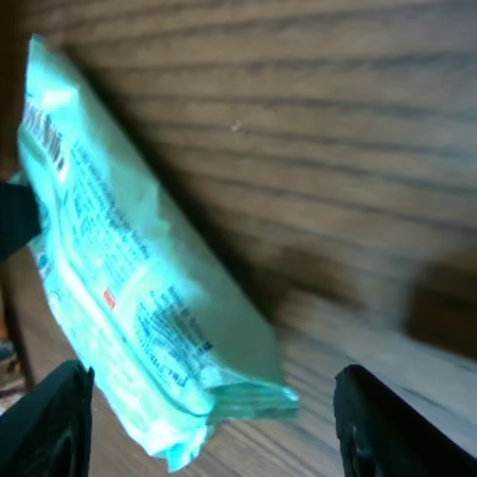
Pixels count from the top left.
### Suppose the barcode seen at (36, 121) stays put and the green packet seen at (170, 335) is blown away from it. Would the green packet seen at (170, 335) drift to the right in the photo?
yes

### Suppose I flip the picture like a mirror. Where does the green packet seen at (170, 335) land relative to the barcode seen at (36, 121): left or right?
left

